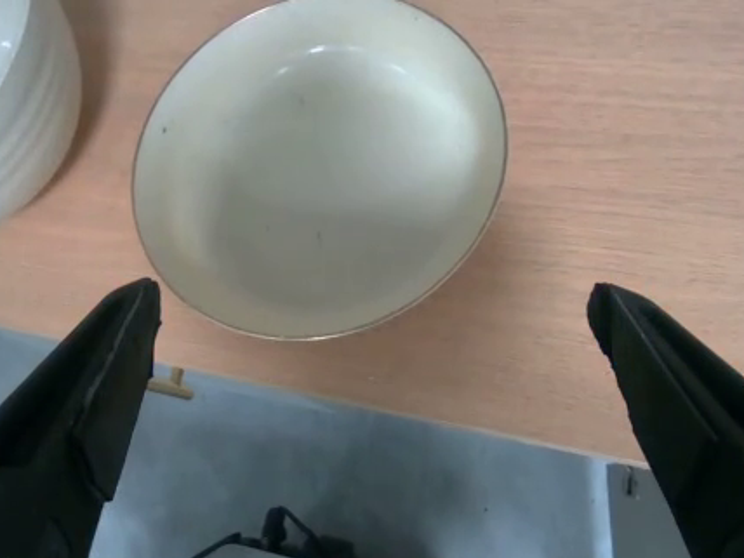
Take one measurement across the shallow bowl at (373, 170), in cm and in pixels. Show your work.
Physical span ≈ 14.6 cm
Endpoints: (132, 170), (504, 170)
Span in the image = 504 - 132 = 372 px
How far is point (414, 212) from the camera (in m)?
0.23
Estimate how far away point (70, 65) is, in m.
0.23
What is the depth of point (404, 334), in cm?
21.9
